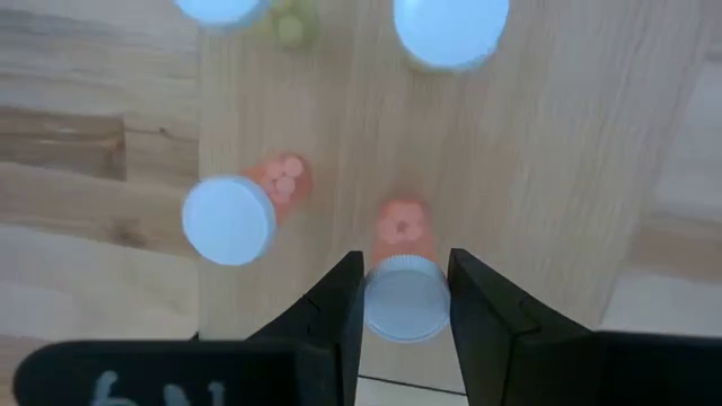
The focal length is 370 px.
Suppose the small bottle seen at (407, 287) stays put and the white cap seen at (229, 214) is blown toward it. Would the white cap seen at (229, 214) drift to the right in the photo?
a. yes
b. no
a. yes
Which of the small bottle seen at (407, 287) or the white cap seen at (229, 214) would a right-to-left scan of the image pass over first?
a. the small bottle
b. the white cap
a. the small bottle
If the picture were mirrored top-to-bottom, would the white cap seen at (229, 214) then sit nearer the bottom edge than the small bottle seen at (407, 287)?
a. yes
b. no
a. yes
